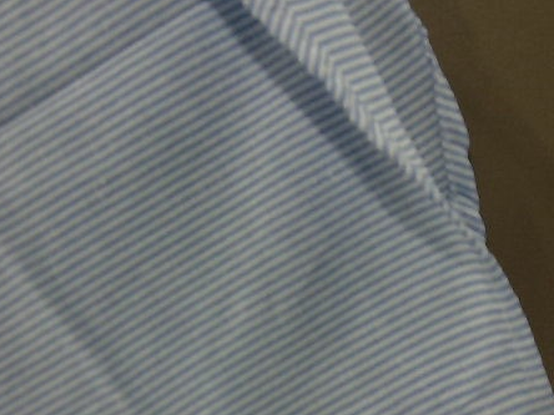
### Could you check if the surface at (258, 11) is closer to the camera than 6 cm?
no

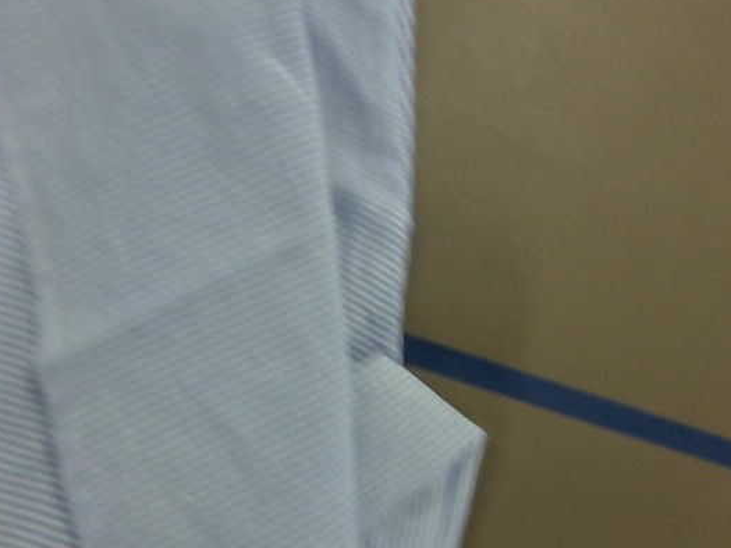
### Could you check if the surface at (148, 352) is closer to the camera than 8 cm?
no

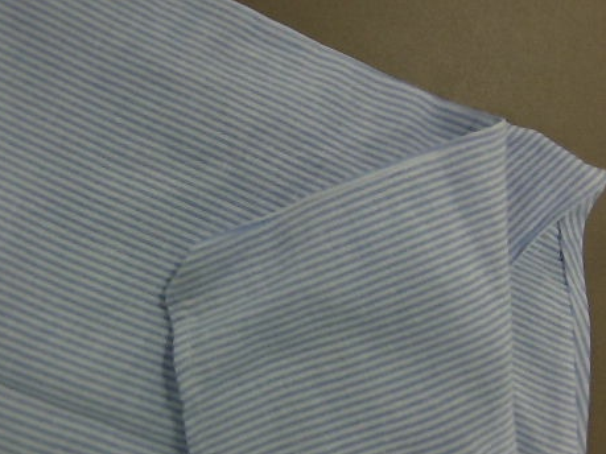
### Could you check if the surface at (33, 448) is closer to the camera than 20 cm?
yes

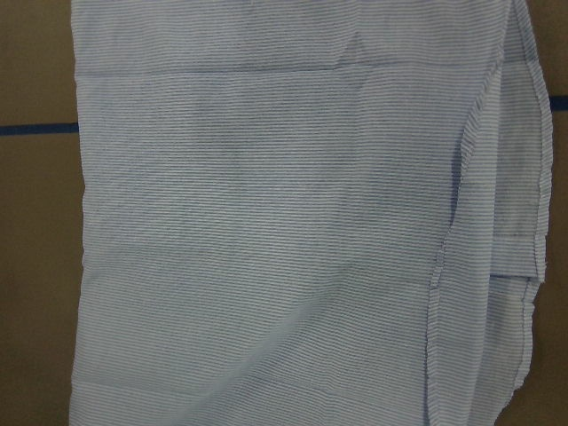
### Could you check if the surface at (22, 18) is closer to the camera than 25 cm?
no

